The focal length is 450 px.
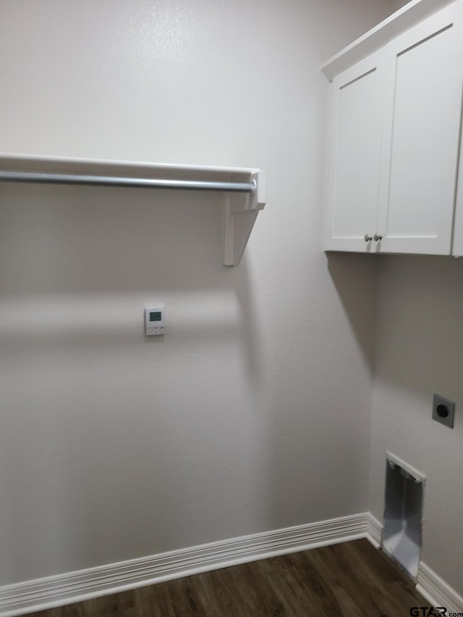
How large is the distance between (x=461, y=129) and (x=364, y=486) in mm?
1678

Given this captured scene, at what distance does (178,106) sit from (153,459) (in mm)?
1406

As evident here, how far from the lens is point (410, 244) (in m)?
1.48

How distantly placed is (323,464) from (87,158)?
1674mm

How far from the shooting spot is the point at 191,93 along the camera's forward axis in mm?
1734

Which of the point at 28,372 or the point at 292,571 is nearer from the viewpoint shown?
the point at 28,372

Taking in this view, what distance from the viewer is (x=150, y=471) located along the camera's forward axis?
1.88 meters

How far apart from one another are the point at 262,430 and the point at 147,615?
835mm

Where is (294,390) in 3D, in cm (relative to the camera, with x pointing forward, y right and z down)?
(205, 29, 37)

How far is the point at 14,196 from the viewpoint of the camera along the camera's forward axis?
1.59 meters

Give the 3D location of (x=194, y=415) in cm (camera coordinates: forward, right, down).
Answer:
(191, -15, 45)

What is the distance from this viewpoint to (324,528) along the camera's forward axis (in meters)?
2.18

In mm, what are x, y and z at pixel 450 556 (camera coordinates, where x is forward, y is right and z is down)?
(1734, 836, 948)

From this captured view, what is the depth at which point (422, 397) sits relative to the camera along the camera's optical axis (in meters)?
1.85

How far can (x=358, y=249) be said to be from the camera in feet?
5.75

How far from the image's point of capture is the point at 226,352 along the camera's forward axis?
6.31 ft

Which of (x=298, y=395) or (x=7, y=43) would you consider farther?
(x=298, y=395)

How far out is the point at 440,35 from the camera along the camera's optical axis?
4.38 feet

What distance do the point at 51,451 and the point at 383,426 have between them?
4.74 feet

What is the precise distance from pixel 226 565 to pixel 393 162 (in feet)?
5.90

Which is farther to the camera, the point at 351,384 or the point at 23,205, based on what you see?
the point at 351,384
